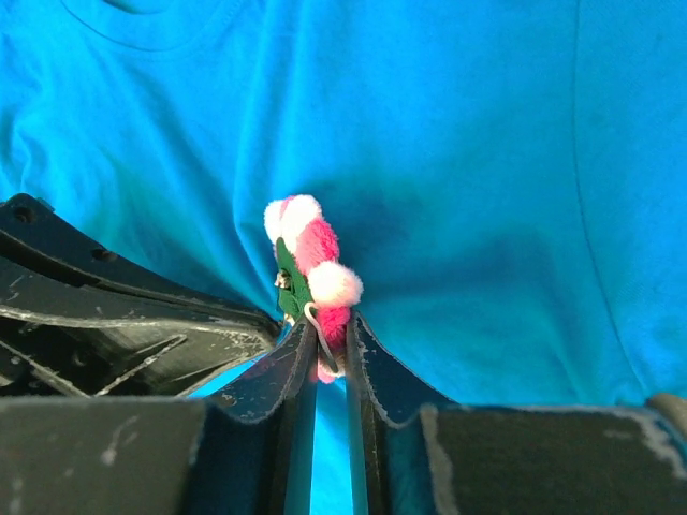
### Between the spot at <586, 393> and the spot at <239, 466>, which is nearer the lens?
The spot at <239, 466> is closer.

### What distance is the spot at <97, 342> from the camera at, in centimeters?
Maybe 17.3 centimetres.

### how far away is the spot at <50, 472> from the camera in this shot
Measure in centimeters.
That's 3.1 centimetres.

